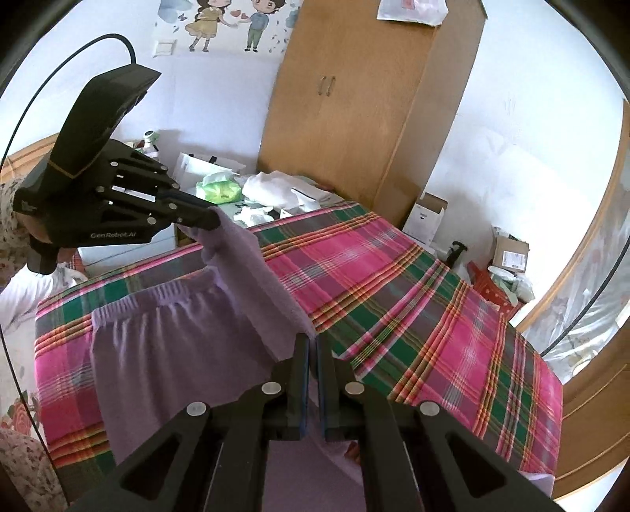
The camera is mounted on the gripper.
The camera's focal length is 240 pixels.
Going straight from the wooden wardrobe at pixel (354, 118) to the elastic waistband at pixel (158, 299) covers 94 centimeters.
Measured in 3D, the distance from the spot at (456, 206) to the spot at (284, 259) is 121 centimeters.
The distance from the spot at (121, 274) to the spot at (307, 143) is 101 centimeters.
